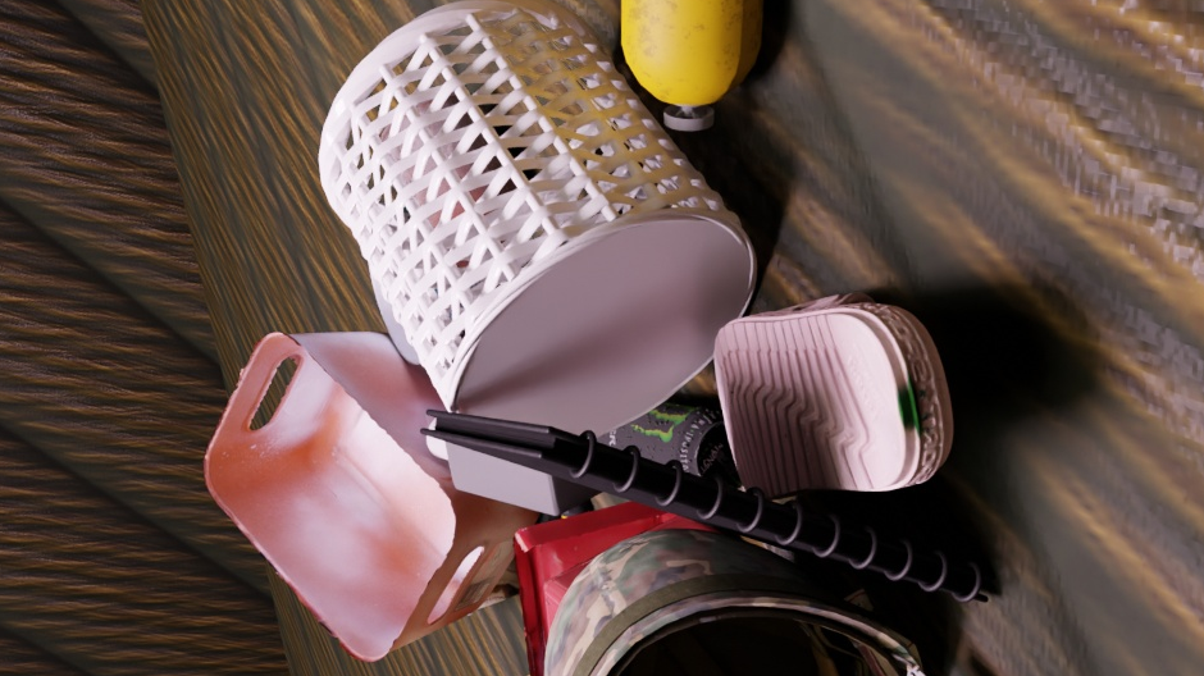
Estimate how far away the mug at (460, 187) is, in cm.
91.4
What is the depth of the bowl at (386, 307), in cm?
103.6
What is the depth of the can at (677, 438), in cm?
73.1
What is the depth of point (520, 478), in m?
0.86
